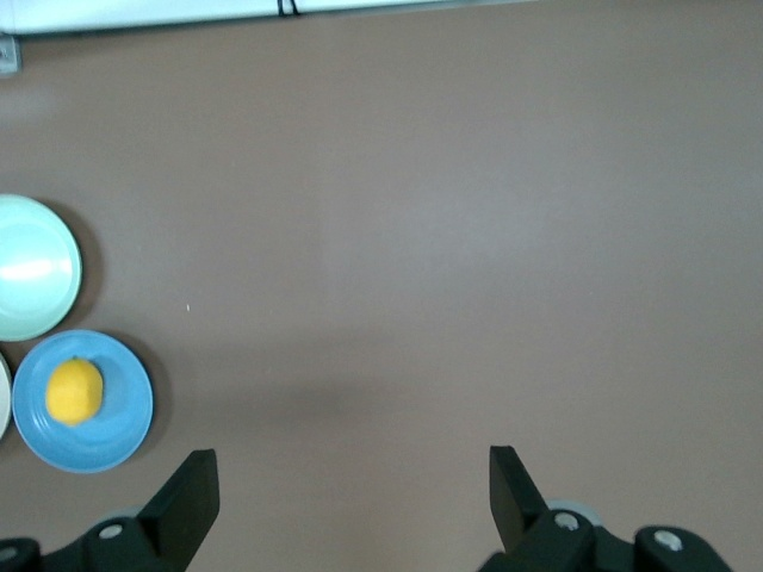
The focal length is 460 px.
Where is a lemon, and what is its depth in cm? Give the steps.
Pixel: (75, 384)
Endpoints: (73, 359), (73, 424)
Apparent span = 424 - 359 = 65 px
Physical span ≈ 8.7 cm
Distance = focal length · physical span / apparent span = 460 · 8.7 / 65 = 61.6 cm
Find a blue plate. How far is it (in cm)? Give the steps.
Pixel: (93, 446)
Endpoints: (82, 330), (82, 472)
Apparent span = 472 - 330 = 142 px
Physical span ≈ 20.1 cm
Distance = focal length · physical span / apparent span = 460 · 20.1 / 142 = 65.1 cm
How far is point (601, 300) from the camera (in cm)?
62.9
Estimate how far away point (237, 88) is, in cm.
63.5
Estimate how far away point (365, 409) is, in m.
0.65
